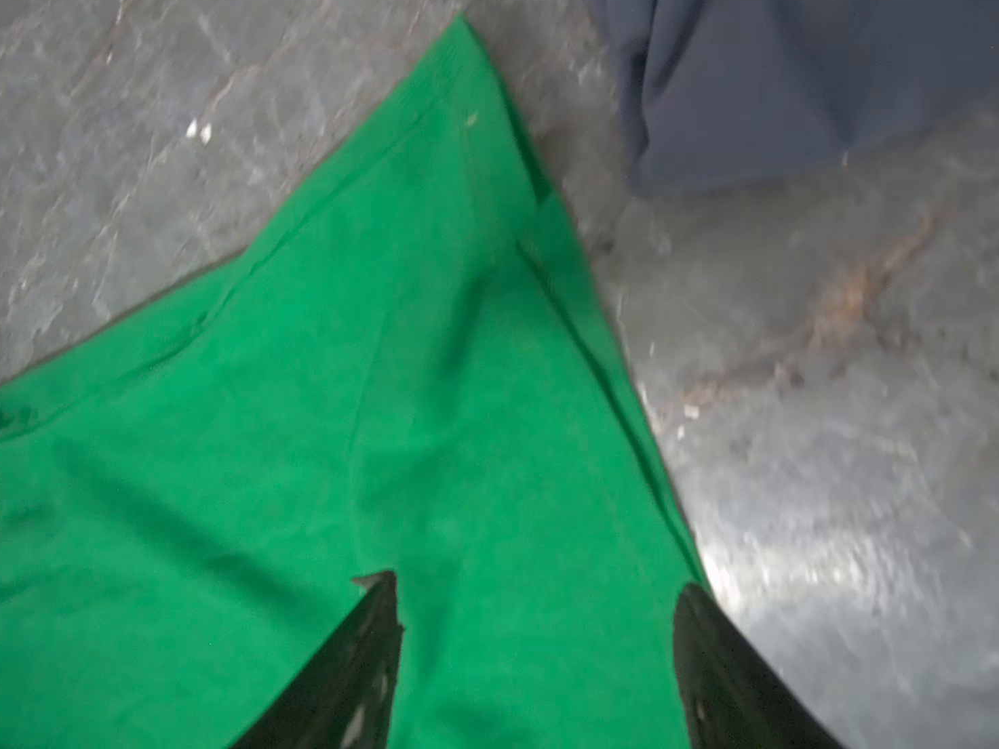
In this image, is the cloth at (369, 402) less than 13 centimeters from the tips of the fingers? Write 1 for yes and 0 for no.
1
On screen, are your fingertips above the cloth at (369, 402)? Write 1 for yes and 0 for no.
0
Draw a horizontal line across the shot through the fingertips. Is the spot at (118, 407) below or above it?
above
